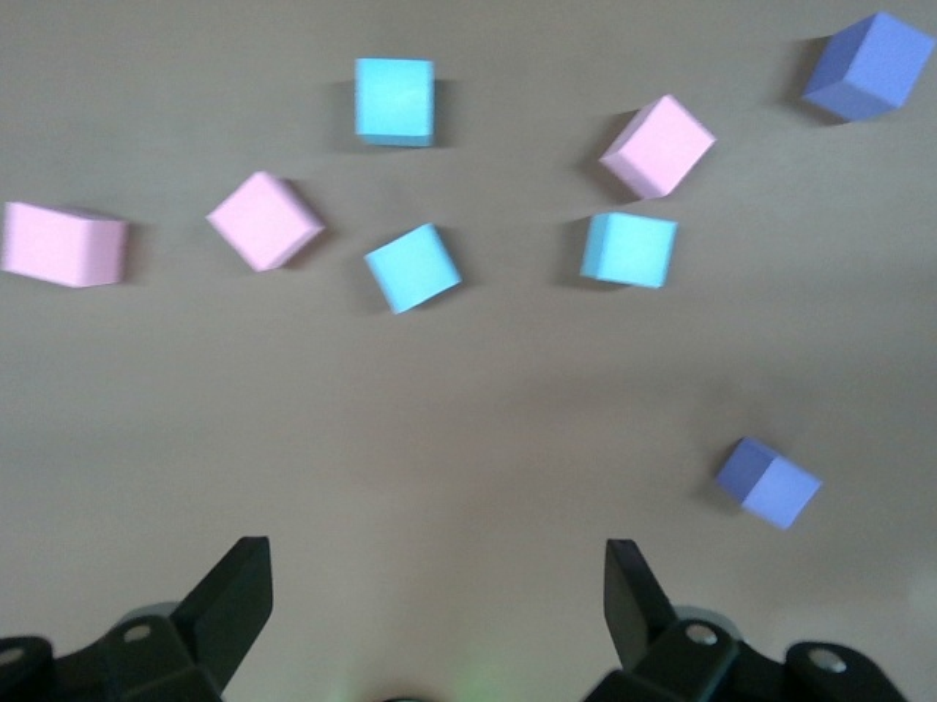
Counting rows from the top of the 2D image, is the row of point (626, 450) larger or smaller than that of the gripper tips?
Smaller.

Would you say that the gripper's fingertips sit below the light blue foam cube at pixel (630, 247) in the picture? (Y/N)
Y.

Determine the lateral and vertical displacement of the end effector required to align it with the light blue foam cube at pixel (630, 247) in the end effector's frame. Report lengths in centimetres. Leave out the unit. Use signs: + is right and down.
[15.2, -13.0]

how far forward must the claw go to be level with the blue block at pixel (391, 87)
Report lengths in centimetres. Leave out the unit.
33.5

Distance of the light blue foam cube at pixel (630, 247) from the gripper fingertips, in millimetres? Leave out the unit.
414

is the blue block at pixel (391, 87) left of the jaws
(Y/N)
Y.

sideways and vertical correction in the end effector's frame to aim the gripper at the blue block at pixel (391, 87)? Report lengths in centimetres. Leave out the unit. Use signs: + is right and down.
[-5.9, -26.1]

